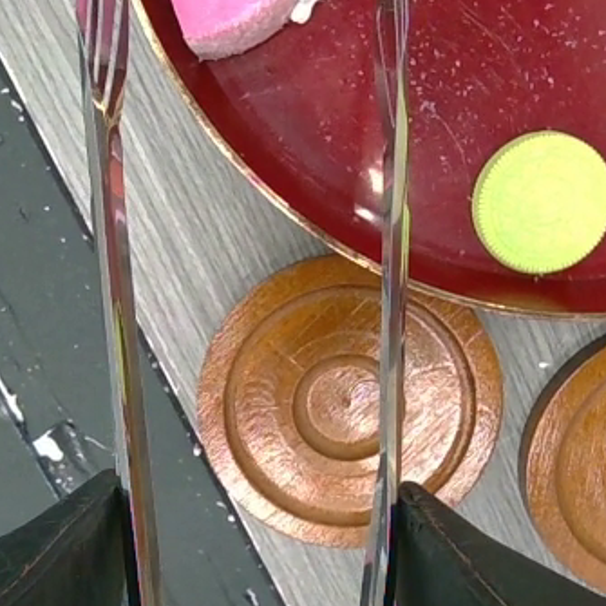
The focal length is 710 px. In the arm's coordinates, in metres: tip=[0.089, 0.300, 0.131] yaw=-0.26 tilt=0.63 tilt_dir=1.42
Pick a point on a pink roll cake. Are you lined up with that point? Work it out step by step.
Pink roll cake: pixel (228, 11)
Going straight down, the gripper lands at: (286, 379)
Gap right in the picture ≈ -0.016 m
Gap up in the picture ≈ 0.112 m
Picture right, in the arm's axes = (cos(yaw), sin(yaw)) = (cos(-0.26), sin(-0.26)) = (0.966, -0.257)
Picture up, in the arm's axes = (-sin(yaw), cos(yaw)) = (0.257, 0.966)
Move = gap right · picture right + gap up · picture up = -0.016 · (0.966, -0.257) + 0.112 · (0.257, 0.966) = (0.013, 0.112) m
New position = tip + move = (0.089, 0.300) + (0.013, 0.112) = (0.102, 0.412) m
Length of the move = √(0.013² + 0.112²) = 0.113 m
Lined up (within 0.02 m)? 0.113 ≥ 0.02, so no
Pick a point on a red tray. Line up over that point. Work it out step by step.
Red tray: pixel (523, 51)
Going straight down, the gripper lands at: (286, 379)
Gap right in the picture ≈ 0.074 m
Gap up in the picture ≈ 0.109 m
Picture right, in the arm's axes = (cos(yaw), sin(yaw)) = (cos(-0.26), sin(-0.26)) = (0.966, -0.257)
Picture up, in the arm's axes = (-sin(yaw), cos(yaw)) = (0.257, 0.966)
Move = gap right · picture right + gap up · picture up = 0.074 · (0.966, -0.257) + 0.109 · (0.257, 0.966) = (0.099, 0.086) m
New position = tip + move = (0.089, 0.300) + (0.099, 0.086) = (0.188, 0.386) m
Length of the move = √(0.099² + 0.086²) = 0.131 m
Lined up already (within 0.02 m)? 0.131 ≥ 0.02, so no
